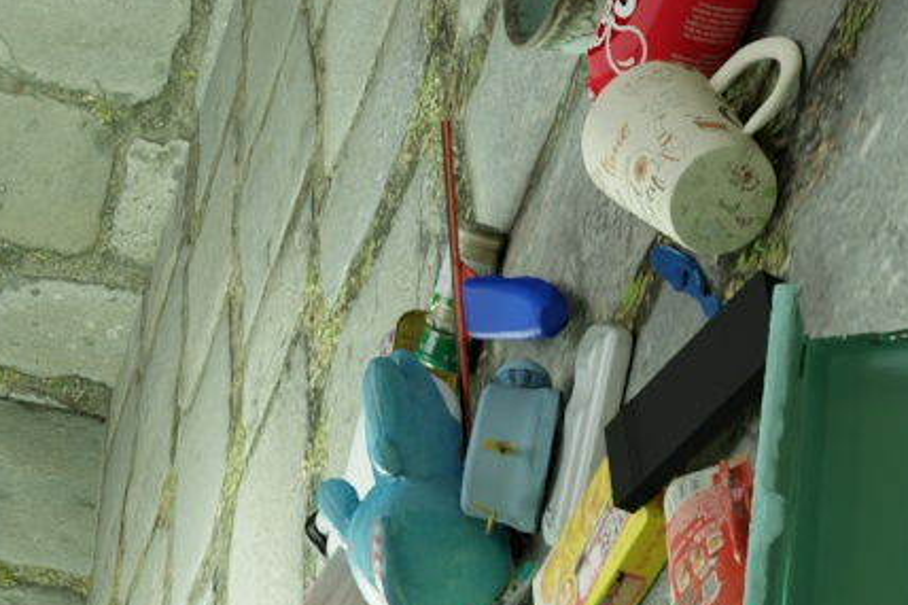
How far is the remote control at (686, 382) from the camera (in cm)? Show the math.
Edge pixels: (776, 280), (618, 507)
True span across the view ≈ 13.7 cm
Apparent span = √((776 − 618)² + (507 − 280)²) = 277 px
Focal length ≈ 1950 px
Depth = focal length × true span / apparent span = 1950 × 13.7 / 277 = 96.4 cm
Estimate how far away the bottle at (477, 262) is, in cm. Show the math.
Edge pixels: (487, 225), (425, 366)
True span across the view ≈ 11.3 cm
Apparent span = √((487 − 425)² + (366 − 225)²) = 154 px
Depth = focal length × true span / apparent span = 1950 × 11.3 / 154 = 143.1 cm
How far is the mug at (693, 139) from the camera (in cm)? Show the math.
Edge pixels: (592, 101), (791, 101)
True span across the view ≈ 10.2 cm
Apparent span = 791 − 592 = 199 px
Depth = focal length × true span / apparent span = 1950 × 10.2 / 199 = 99.9 cm
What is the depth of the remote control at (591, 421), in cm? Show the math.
Edge pixels: (600, 324), (553, 548)
True span across the view ≈ 13.3 cm
Apparent span = √((600 − 553)² + (548 − 324)²) = 229 px
Depth = focal length × true span / apparent span = 1950 × 13.3 / 229 = 113.3 cm
